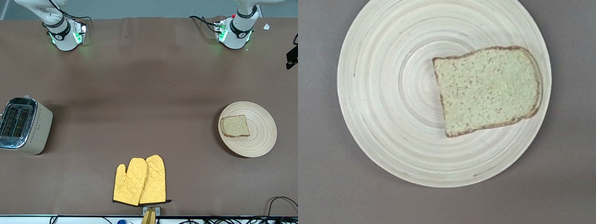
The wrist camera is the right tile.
the bread at pixel x=488, y=91 est. width	6 inches
distance camera to the bread at pixel x=488, y=91	23 inches
the plate at pixel x=411, y=103 depth value	24 inches
